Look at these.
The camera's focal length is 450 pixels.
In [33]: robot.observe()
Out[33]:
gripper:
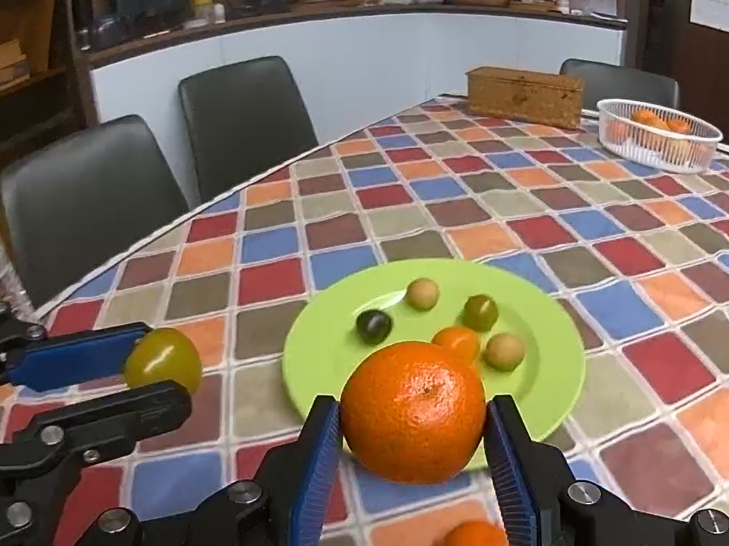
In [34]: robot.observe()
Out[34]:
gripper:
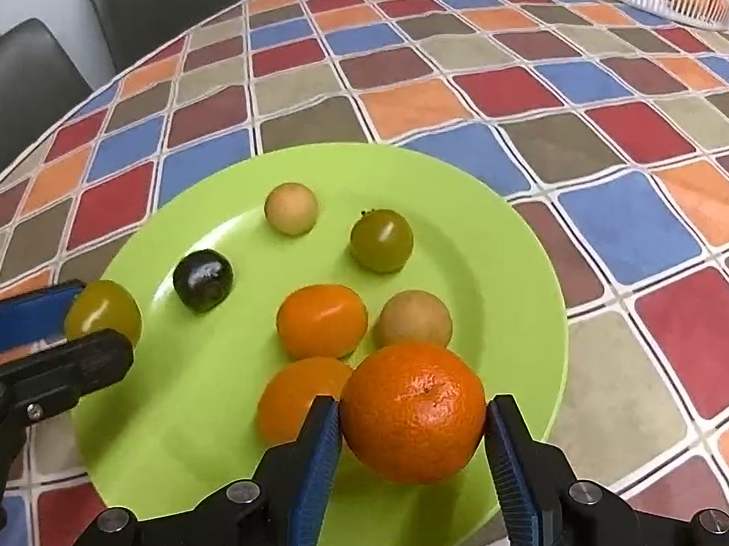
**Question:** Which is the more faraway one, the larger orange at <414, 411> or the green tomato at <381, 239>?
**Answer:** The green tomato.

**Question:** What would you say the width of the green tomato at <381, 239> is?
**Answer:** Around 2.9 cm.

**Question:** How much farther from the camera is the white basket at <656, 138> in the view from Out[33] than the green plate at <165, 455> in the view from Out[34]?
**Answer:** 54.3 cm.

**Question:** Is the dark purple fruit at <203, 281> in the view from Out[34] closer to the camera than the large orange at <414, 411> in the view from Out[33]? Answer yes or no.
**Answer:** No.

